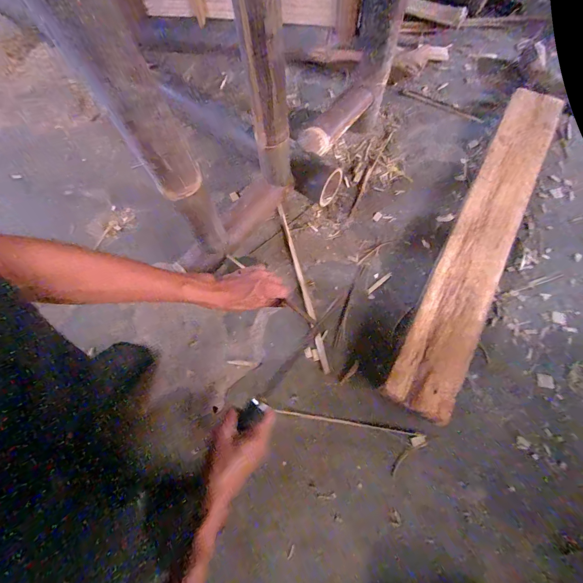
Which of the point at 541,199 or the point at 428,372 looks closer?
the point at 428,372

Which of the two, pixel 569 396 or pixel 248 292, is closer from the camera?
pixel 248 292

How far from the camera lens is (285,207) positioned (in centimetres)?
62.6

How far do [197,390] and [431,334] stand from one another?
423 mm

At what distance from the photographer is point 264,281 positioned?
463 mm

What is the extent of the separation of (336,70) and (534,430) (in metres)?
0.773

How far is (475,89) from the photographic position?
783 mm

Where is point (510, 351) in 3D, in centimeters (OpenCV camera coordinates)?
(40.9, 11.3, 55.1)

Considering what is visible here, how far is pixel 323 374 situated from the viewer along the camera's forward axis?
0.524 m

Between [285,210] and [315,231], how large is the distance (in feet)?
0.260

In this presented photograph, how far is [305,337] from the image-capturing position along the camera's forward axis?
549 mm

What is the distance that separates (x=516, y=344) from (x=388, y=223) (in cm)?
33.8

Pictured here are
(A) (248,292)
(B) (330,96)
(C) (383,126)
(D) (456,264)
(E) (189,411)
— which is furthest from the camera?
(C) (383,126)

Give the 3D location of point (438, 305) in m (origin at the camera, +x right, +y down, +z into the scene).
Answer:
(0.264, 0.025, 0.532)

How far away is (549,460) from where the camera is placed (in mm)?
476

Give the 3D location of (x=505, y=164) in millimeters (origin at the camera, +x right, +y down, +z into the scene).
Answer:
(474, -282, 655)

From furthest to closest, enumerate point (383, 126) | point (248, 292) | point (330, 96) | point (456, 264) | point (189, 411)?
point (383, 126)
point (330, 96)
point (456, 264)
point (189, 411)
point (248, 292)

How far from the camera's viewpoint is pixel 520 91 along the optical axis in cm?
73.8

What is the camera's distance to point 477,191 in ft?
2.098

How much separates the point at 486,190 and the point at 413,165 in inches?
6.65

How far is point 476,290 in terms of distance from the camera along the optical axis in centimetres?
54.8

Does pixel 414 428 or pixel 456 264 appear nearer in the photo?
pixel 414 428

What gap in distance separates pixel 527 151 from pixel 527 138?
4.2 centimetres
